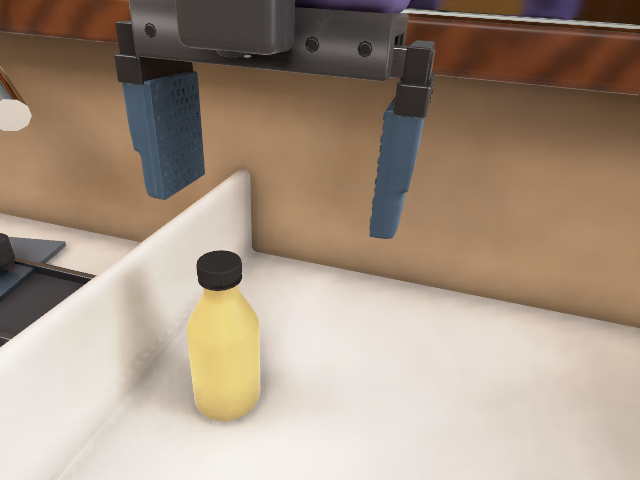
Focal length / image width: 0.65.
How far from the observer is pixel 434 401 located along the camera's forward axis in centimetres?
35.3

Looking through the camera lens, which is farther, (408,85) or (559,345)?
(559,345)

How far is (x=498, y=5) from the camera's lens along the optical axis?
0.999 ft

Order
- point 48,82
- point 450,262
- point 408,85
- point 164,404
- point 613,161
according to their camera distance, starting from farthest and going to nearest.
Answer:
point 48,82 → point 450,262 → point 613,161 → point 164,404 → point 408,85

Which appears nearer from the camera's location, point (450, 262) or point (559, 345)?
point (559, 345)

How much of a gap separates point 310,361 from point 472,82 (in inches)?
11.58

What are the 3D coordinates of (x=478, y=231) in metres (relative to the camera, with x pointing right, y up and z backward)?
(0.169, 0.009, -0.453)

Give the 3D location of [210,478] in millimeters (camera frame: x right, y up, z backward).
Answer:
(-74, -161, -286)

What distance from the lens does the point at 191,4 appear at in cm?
12.4

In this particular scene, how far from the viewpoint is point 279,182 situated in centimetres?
48.9

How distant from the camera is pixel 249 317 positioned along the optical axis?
0.982ft

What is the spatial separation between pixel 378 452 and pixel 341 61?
0.275 m

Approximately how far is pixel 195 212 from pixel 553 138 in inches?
13.33

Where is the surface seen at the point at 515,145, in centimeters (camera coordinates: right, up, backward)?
(18.6, 9.0, -40.4)

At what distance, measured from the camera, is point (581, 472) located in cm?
30.6

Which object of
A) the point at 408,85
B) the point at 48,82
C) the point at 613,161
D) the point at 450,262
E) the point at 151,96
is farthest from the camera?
the point at 48,82

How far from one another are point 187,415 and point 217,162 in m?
0.285

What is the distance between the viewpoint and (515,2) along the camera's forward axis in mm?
301

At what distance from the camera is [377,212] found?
170 millimetres

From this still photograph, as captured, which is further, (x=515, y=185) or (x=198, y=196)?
(x=198, y=196)

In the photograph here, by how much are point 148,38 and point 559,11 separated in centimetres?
28.3

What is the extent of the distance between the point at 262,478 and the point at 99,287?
0.170 m

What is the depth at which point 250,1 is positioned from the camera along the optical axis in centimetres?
11.9
